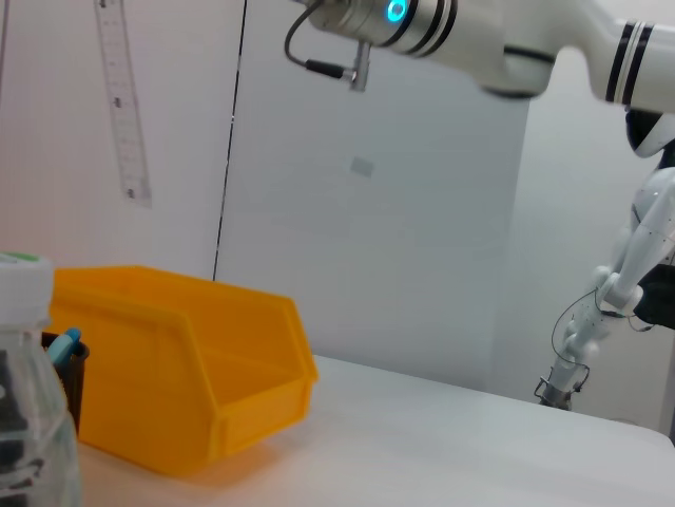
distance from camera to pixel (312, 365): 53.5 centimeters
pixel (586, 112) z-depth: 252.9 centimeters
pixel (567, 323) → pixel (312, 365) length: 163.0 centimeters
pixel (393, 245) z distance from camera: 85.3 centimeters
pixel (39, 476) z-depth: 18.1 centimeters
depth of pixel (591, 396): 237.5 centimeters
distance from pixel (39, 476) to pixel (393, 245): 69.6 centimeters
